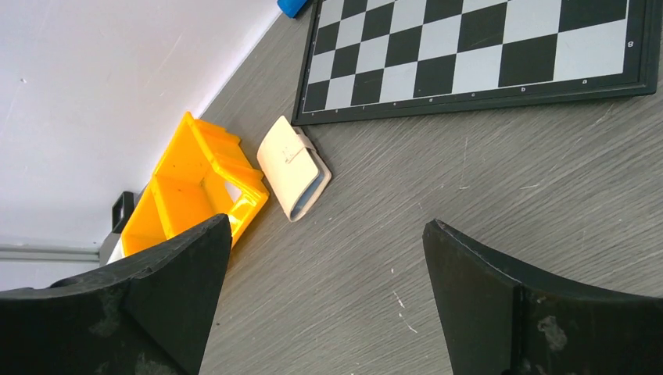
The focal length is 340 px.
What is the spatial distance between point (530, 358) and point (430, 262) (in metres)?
0.071

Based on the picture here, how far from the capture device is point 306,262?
373mm

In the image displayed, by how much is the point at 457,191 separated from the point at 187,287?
23.0 cm

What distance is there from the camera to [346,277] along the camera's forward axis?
0.333m

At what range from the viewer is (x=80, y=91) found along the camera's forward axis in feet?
1.738

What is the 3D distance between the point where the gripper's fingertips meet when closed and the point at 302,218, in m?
0.244

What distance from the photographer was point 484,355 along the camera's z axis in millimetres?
91

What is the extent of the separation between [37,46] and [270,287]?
1.512 feet

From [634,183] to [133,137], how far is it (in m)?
0.713

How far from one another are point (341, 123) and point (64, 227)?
0.774m

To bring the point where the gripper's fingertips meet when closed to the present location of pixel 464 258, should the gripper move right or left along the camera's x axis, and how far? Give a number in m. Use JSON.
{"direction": "right", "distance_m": 0.043}

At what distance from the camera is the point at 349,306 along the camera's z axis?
0.325 m

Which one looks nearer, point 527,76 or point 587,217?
point 587,217

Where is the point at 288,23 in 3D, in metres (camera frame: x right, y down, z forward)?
(-0.065, -0.238, 0.485)

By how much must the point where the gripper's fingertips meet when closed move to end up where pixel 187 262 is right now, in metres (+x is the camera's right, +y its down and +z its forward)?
(-0.042, 0.006, -0.045)

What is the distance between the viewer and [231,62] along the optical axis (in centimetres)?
56.4

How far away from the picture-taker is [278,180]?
388mm

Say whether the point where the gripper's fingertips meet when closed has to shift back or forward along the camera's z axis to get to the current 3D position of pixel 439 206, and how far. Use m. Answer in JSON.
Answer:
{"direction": "forward", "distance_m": 0.137}

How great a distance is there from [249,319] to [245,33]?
0.429 metres

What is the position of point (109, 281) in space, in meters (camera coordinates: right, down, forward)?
(-0.051, 0.021, 0.076)

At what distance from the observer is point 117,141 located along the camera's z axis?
63.1 cm

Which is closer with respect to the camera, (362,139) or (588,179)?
(588,179)

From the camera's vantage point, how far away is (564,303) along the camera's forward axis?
6.0cm

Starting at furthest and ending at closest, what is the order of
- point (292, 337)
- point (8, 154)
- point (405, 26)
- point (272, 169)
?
1. point (8, 154)
2. point (272, 169)
3. point (292, 337)
4. point (405, 26)

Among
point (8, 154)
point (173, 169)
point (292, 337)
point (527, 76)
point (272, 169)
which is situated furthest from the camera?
point (8, 154)

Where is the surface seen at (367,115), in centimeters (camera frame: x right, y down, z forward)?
(3.3, -7.2, 33.1)

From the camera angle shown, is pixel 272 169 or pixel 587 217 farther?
pixel 272 169
